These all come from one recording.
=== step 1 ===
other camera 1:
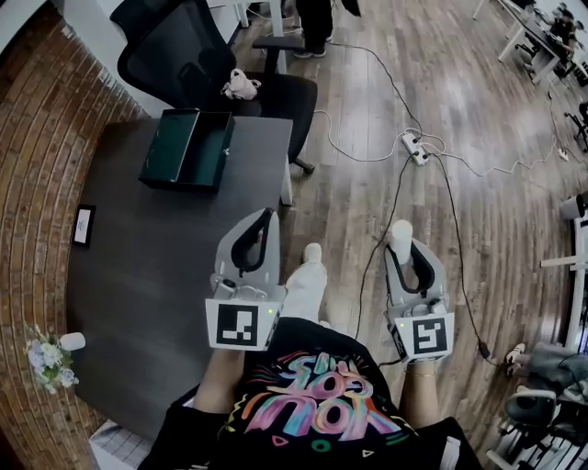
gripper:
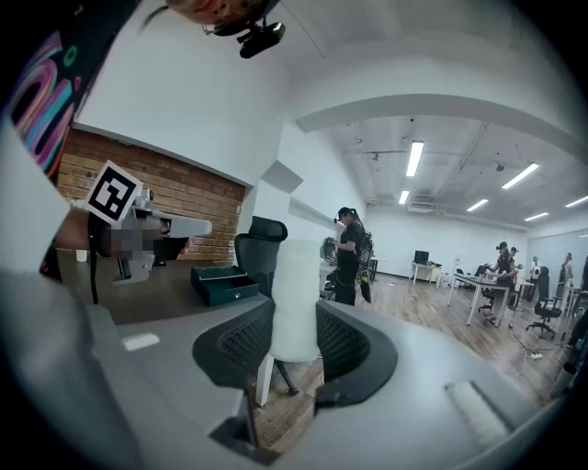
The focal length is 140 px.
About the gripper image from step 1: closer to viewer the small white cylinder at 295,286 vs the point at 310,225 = small white cylinder at 295,286
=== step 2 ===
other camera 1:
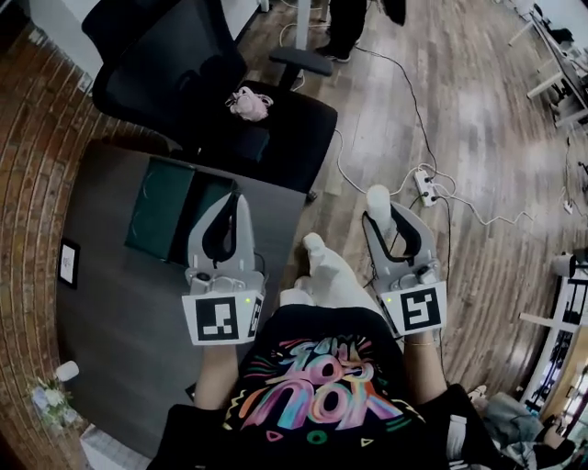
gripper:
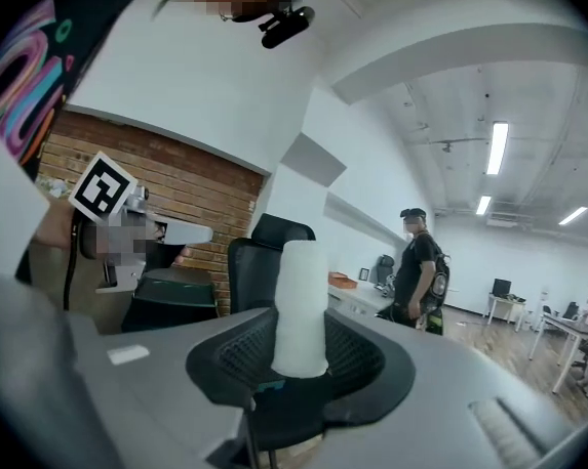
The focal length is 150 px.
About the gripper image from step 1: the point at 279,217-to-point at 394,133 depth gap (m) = 0.53
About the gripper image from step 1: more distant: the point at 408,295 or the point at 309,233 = point at 408,295
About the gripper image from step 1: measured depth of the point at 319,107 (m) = 0.93
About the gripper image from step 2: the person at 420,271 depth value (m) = 0.92
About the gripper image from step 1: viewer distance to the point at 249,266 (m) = 0.97
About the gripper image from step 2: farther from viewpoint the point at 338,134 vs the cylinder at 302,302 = point at 338,134
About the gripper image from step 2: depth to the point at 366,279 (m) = 1.80
